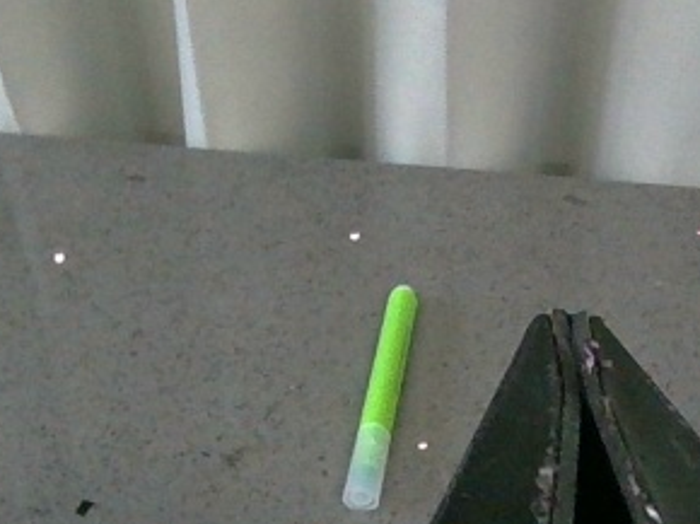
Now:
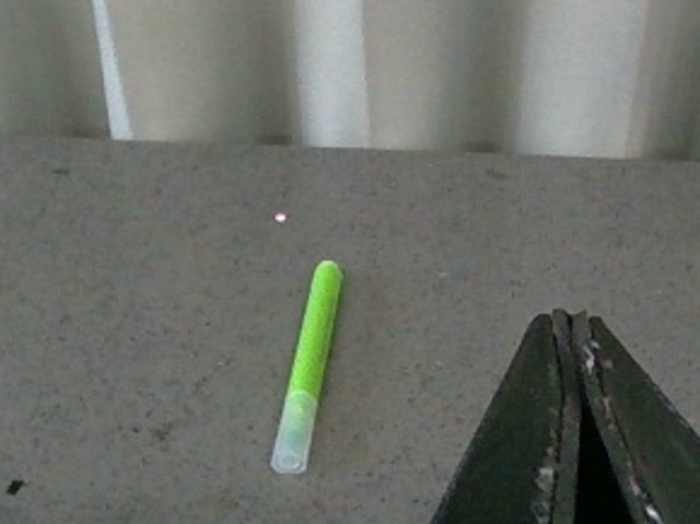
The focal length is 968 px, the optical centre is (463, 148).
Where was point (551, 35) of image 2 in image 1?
[639, 58]
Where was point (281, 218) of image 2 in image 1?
[355, 237]
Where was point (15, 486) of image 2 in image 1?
[85, 507]
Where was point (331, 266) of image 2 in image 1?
[406, 291]
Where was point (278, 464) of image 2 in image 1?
[350, 500]
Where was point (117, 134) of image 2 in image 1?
[192, 141]
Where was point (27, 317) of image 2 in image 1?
[100, 328]
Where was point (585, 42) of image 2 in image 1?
[674, 67]
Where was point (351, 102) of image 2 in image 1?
[429, 118]
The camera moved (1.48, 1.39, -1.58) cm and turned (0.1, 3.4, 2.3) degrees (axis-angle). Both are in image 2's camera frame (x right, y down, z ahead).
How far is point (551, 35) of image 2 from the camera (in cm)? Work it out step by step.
In image 1: (639, 58)
Lens distortion: small
Without the rotation = (639, 58) rotated by (-0.1, -3.4, -2.3) degrees = (577, 55)
Disparity in x = 577 - 551 = 26 px
Pixels from centre = 577 - 463 = 114 px
Depth = (focal length * move right - pixels from centre * move ahead) / disparity = (968 * 1.48 - 114 * (-1.58)) / 26 = (1432.64 - (-180.12)) / 26 = 1612.76 / 26 = 62.0 cm
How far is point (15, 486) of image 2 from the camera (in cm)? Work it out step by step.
In image 1: (85, 507)
Lens distortion: small
Without the rotation = (85, 507) rotated by (-0.1, -3.4, -2.3) degrees = (32, 534)
Disparity in y = 534 - 486 = 48 px
Pixels from centre = 534 - 148 = 386 px
Depth = (focal length * move down - pixels from centre * move ahead) / disparity = (968 * 1.39 - 386 * (-1.58)) / 48 = (1345.52 - (-609.88)) / 48 = 1955.4 / 48 = 40.7 cm
